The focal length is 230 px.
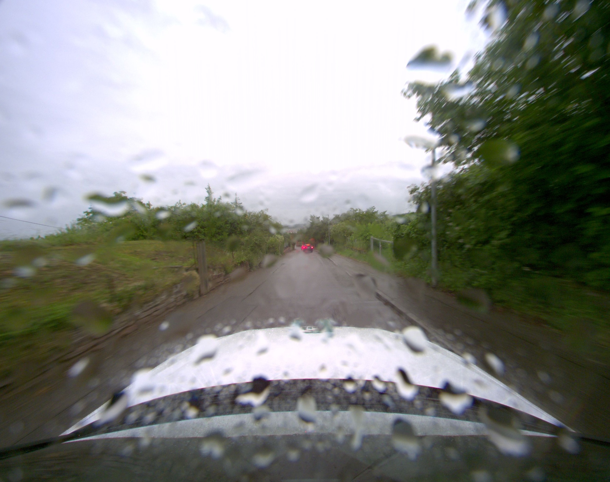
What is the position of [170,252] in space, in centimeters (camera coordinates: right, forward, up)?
(-573, 939, -53)

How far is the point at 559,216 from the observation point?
12.1 feet

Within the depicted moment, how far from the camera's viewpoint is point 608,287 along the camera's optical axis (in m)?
3.13

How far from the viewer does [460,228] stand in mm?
5329

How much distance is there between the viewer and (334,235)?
106ft

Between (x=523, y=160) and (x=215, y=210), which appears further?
(x=215, y=210)

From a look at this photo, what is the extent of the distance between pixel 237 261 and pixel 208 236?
4.11 metres

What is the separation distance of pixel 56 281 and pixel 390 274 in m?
9.76

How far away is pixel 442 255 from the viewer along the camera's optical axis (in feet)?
22.6

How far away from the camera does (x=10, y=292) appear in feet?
11.9

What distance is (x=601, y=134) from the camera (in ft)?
8.38

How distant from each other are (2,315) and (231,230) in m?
12.2

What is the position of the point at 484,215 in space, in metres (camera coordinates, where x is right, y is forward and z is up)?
(4.05, 5.27, 0.54)

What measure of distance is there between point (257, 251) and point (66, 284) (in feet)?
30.5

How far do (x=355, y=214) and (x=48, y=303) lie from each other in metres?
37.3

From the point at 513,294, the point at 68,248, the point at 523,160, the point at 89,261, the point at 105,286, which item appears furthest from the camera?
the point at 68,248

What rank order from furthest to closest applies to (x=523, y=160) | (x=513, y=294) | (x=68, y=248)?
(x=68, y=248) > (x=513, y=294) > (x=523, y=160)

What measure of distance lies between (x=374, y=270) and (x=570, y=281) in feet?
26.1

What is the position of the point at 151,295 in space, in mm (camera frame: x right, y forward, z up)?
(-3154, 4556, -1105)

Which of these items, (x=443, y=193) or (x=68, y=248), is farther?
(x=68, y=248)

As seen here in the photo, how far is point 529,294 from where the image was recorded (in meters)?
4.06

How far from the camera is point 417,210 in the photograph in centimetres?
760
